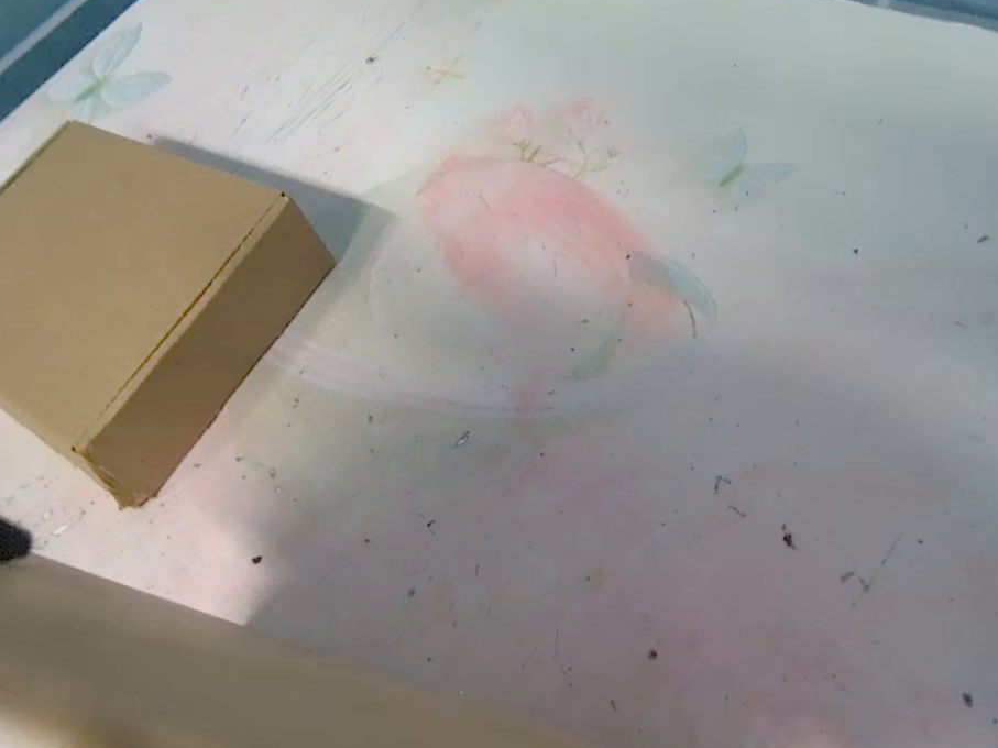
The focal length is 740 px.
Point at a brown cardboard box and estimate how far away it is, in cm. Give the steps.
Position in the image: (105, 300)
Opposite edges: (10, 413), (206, 167)
Span in the image = sqrt((206 - 10)^2 + (413 - 167)^2) = 315 px
Actual span: about 14.2 cm
Distance = focal length * actual span / span in the image = 740 * 14.2 / 315 = 33.4 cm
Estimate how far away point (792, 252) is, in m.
0.31
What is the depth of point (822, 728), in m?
0.23
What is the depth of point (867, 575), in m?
0.24
